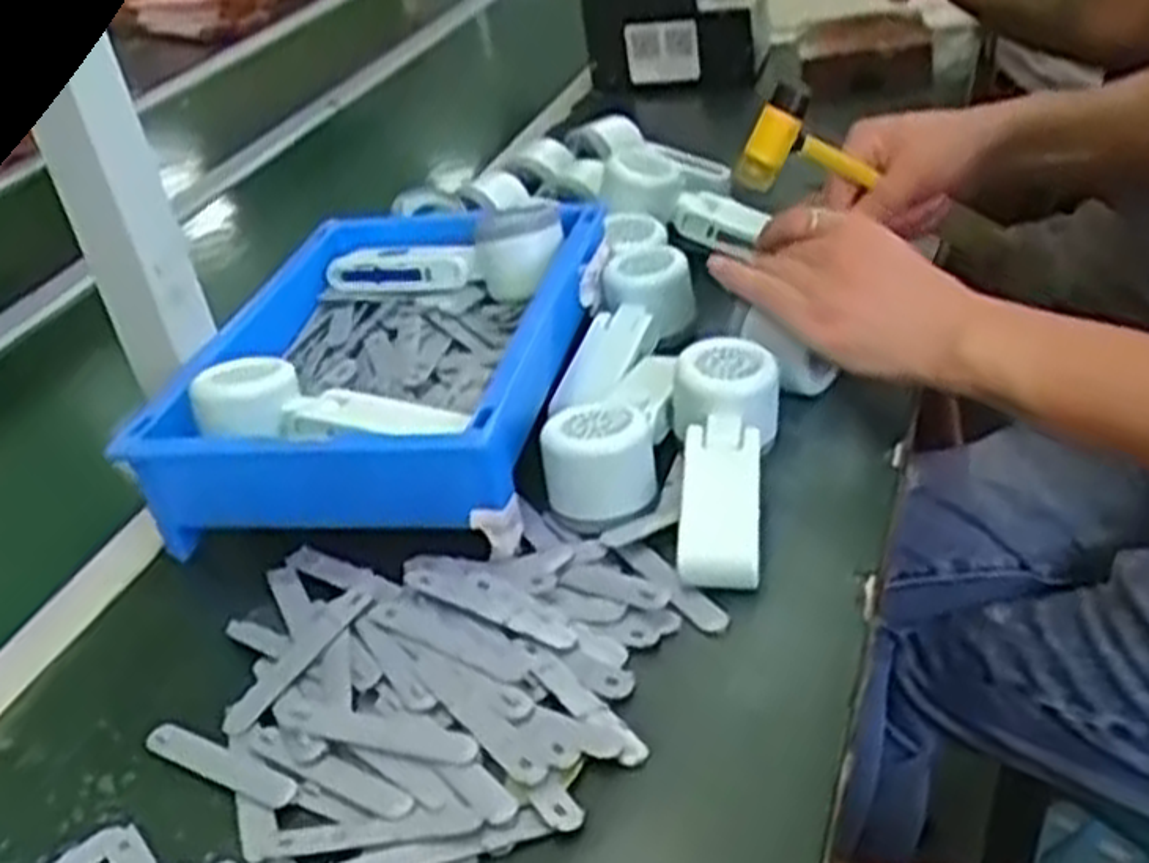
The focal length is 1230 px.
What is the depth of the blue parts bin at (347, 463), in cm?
75.4
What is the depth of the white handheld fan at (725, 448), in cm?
65.2
